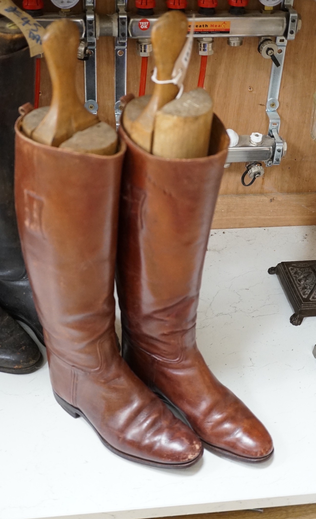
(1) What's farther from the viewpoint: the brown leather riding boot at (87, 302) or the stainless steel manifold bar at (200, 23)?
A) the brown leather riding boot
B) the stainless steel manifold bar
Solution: B
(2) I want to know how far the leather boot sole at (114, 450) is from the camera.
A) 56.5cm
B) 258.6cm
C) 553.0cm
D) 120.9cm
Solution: D
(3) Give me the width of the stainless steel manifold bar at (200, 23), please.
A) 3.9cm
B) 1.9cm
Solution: A
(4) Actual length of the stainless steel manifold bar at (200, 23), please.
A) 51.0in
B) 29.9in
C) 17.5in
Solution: C
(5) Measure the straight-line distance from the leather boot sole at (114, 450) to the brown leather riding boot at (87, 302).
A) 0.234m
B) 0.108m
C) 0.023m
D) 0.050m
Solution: A
